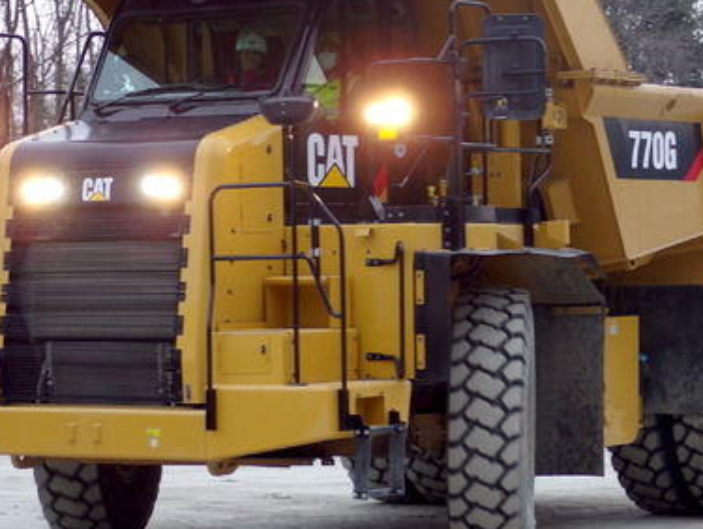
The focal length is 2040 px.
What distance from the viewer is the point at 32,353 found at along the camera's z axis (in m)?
9.81

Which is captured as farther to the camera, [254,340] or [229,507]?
[229,507]

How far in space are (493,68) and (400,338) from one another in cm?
134

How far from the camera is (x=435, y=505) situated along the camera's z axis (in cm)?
1340

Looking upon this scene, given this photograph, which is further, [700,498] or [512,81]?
[700,498]

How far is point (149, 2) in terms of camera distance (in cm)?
1080

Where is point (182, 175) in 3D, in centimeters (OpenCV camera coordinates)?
(-78, -41, 947)

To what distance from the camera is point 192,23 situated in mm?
10601

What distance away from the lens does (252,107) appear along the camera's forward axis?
10.0m

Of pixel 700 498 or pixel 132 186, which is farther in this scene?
pixel 700 498

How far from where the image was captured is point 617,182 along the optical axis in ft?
36.6

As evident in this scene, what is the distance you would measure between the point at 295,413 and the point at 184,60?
2446 millimetres

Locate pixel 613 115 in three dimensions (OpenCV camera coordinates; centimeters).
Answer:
(145, -82, 1121)

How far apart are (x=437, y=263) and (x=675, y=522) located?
3345 millimetres

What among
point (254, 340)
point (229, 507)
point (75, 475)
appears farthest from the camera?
point (229, 507)

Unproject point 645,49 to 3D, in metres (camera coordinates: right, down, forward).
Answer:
(5.52, -4.03, 38.06)

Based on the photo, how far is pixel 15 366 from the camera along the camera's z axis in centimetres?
985

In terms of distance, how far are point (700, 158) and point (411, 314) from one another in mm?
3236

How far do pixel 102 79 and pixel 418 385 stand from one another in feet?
8.04

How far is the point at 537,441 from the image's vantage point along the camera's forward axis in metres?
10.9

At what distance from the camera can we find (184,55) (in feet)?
34.8

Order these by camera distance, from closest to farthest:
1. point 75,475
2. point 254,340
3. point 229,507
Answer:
point 254,340 → point 75,475 → point 229,507

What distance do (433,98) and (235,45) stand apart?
1.05 meters
